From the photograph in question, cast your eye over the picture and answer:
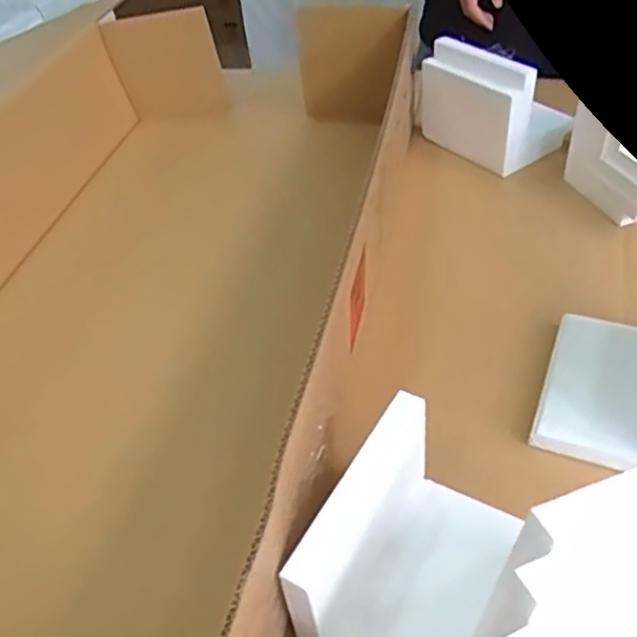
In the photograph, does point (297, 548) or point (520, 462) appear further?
point (520, 462)

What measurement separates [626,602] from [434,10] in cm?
114.3

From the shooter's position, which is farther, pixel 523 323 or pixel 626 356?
pixel 523 323

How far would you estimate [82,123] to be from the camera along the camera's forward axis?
1051mm

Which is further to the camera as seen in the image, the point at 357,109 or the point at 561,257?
the point at 357,109

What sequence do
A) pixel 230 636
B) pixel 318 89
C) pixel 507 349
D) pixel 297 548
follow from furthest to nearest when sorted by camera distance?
1. pixel 318 89
2. pixel 507 349
3. pixel 297 548
4. pixel 230 636

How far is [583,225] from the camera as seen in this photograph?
857 millimetres

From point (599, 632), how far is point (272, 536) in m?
0.178

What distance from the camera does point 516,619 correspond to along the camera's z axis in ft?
1.102

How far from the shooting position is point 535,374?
0.675 m

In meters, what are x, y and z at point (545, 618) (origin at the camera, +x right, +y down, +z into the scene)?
(0.111, 0.146, 0.332)

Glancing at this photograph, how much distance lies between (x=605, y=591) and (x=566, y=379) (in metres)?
0.316

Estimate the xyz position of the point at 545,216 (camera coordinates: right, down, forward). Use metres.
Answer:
(0.293, -0.131, 0.877)

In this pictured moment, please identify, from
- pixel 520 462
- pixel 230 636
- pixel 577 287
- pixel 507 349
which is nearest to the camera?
pixel 230 636

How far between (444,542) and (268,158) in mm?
668

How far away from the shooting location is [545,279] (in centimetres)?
79.9

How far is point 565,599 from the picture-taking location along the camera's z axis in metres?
0.337

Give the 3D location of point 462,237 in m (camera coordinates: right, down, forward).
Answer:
(0.183, -0.102, 0.862)

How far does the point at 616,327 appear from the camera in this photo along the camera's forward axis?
2.218 ft

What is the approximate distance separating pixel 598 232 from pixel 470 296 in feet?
0.665

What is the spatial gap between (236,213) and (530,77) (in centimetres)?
40.7

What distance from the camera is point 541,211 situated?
34.86 inches

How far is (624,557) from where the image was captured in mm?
355
